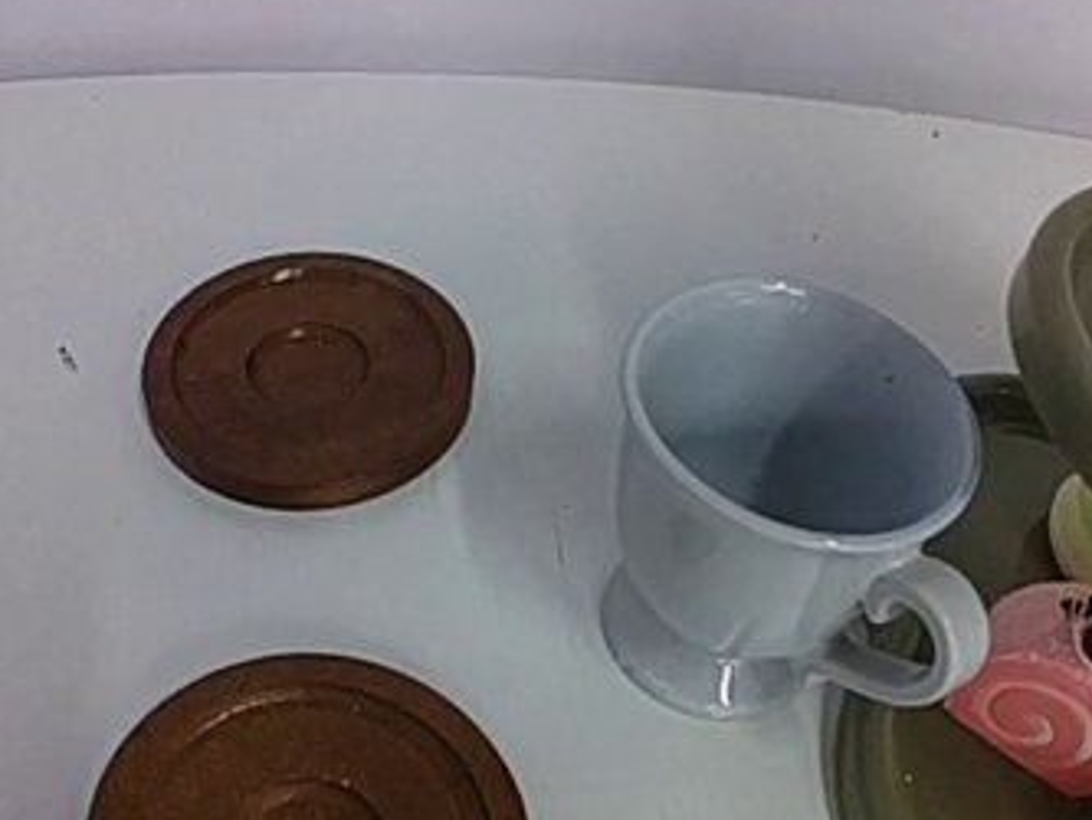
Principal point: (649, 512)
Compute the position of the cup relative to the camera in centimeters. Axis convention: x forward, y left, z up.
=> 30.5, -4.2, 1.7
